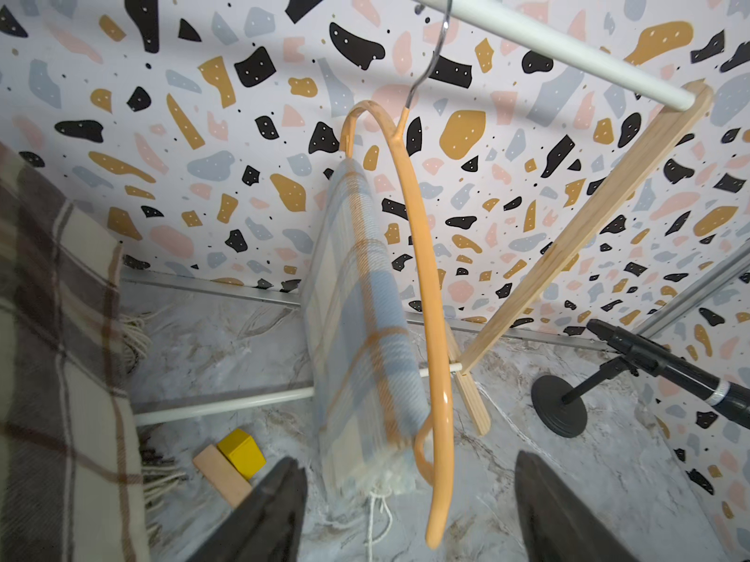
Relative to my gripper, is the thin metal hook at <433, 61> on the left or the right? right
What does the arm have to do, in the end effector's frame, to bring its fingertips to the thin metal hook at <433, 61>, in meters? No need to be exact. right: 0.02, up: 0.14, forward: 0.31
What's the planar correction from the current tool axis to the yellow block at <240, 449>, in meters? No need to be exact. left: 0.20, down: 0.24
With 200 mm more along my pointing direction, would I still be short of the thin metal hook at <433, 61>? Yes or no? yes
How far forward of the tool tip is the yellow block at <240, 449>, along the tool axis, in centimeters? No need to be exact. 19
